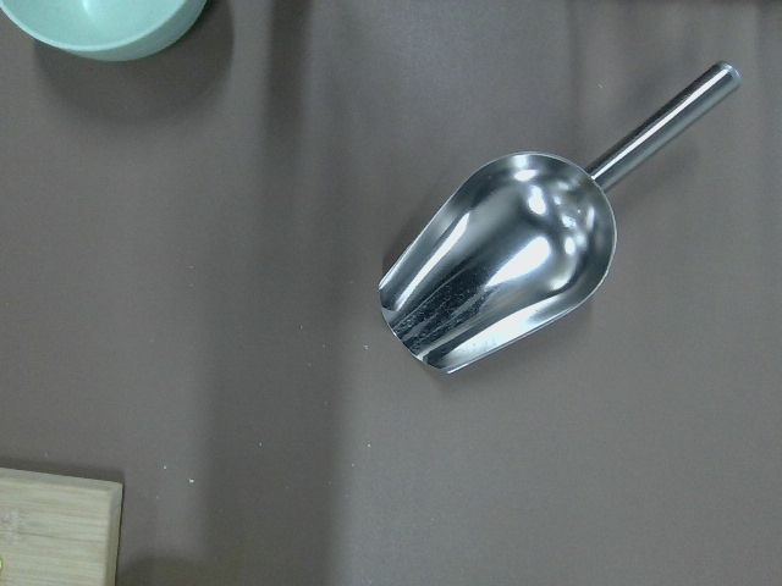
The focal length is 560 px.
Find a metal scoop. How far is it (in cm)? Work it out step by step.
Location: (517, 249)
Endpoints: (517, 154), (612, 250)
Size in pixels = √((612 - 517)² + (250 - 154)²) = 135 px
Actual size ≈ 7.8 cm
Depth = focal length × actual size / size in pixels = 560 × 7.8 / 135 = 32.4 cm
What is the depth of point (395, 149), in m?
0.369
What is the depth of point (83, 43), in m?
0.354
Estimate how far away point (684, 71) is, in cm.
36.3
